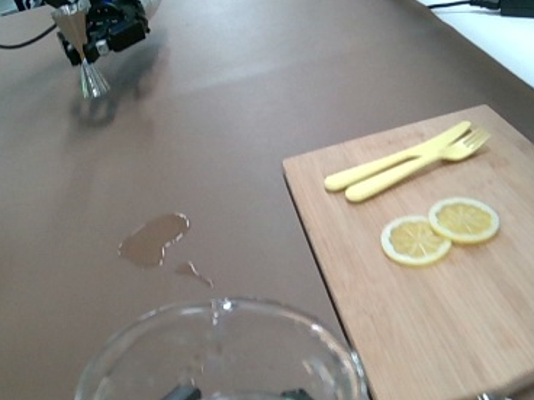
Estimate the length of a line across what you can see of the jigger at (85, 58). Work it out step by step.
Real size ≈ 15.3 cm
Edge pixels: (65, 6), (101, 98)
Size in pixels = √((101 - 65)² + (98 - 6)²) = 99 px
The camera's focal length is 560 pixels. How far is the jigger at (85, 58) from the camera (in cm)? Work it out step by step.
Depth = focal length × real size / size in pixels = 560 × 15.3 / 99 = 86.5 cm
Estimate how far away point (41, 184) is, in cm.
70.4
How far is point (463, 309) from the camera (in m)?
0.406
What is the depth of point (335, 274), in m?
0.460
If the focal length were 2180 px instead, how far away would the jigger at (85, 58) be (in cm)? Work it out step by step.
Depth = focal length × real size / size in pixels = 2180 × 15.3 / 99 = 336.9 cm
